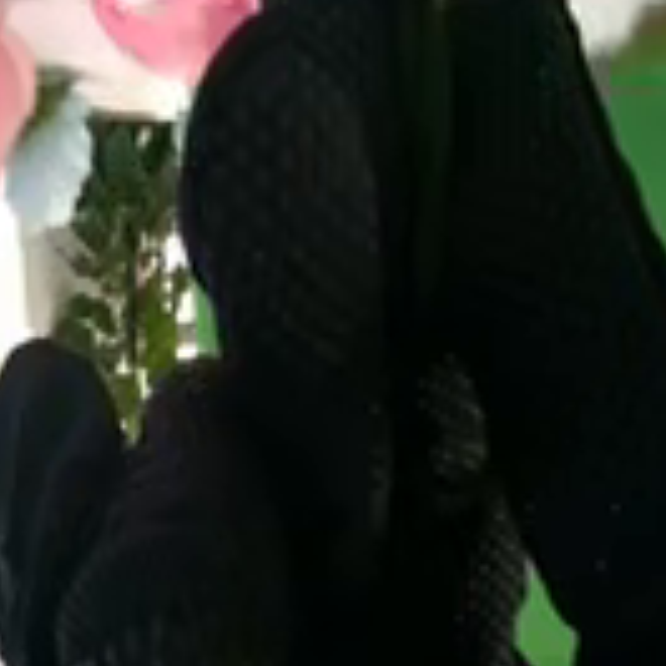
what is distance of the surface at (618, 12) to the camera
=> 9.3 in.
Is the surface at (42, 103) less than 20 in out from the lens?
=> Yes.
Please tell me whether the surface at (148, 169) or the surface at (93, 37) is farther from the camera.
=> The surface at (148, 169).
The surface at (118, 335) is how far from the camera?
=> 110.3 in.
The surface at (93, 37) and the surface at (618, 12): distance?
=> 7.9 in.
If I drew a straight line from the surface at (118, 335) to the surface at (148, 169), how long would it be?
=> 19.4 in.
